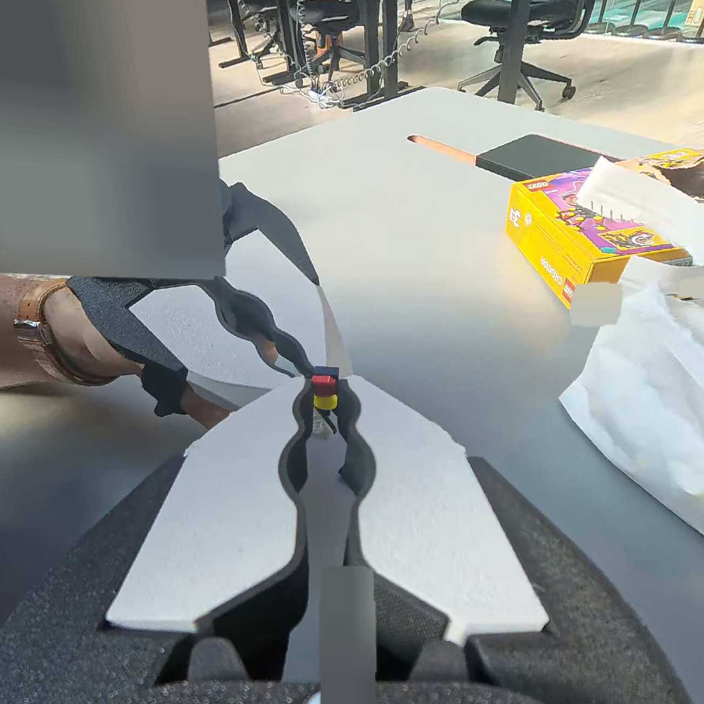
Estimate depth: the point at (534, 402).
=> 290 millimetres
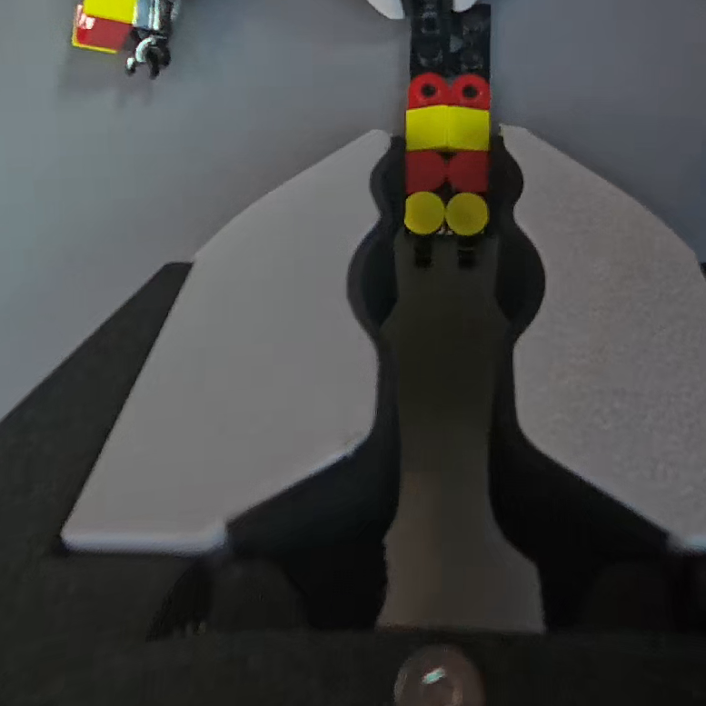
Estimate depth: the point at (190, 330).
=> 90 millimetres
